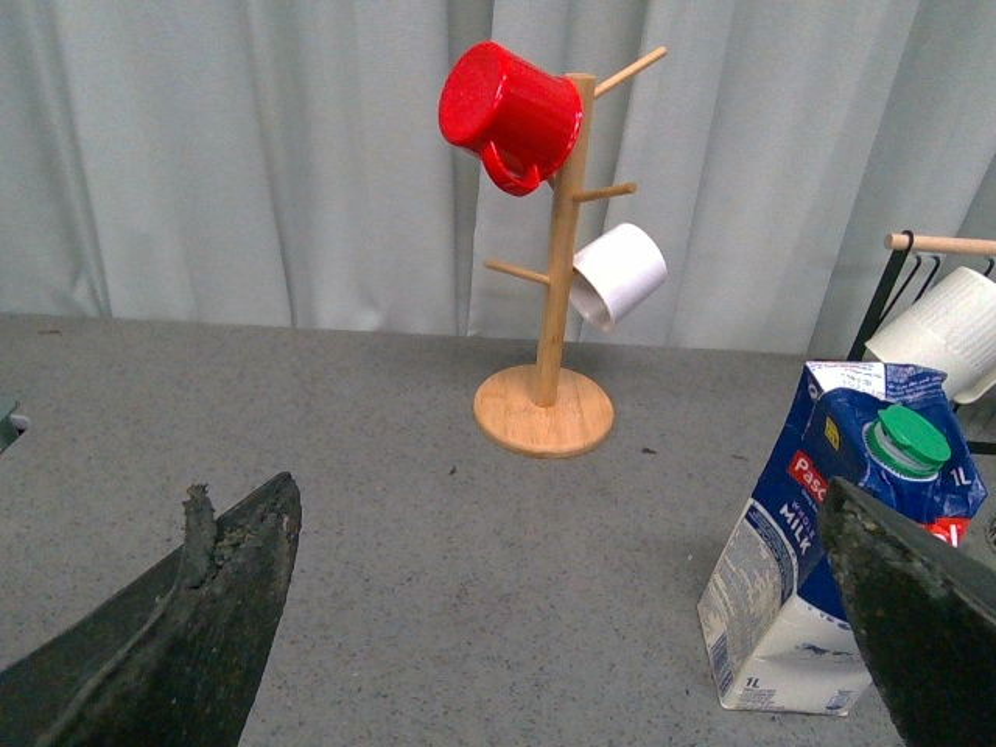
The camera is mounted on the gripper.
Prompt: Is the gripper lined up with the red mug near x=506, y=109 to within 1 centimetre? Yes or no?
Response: No.

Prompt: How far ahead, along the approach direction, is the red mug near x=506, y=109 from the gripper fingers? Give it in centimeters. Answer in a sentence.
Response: Counting only the direction the gripper points, the red mug near x=506, y=109 is ahead of the jaw tips by 32.4 centimetres.

